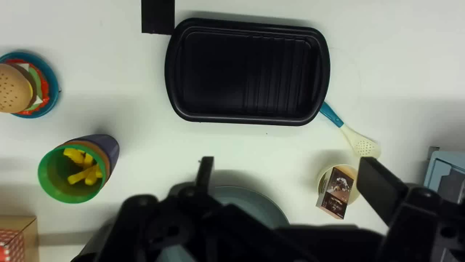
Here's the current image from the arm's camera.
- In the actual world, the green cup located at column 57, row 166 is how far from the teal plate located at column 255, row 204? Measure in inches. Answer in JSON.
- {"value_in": 12.5}
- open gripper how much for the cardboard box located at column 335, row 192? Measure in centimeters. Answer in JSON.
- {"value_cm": 4.9}
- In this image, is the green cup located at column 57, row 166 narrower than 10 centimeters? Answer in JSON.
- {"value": true}
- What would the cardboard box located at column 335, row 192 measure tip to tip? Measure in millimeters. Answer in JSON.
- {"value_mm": 85}
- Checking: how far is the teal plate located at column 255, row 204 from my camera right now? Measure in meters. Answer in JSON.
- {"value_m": 0.485}
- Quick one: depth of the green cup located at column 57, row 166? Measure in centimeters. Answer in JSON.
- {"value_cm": 36.7}
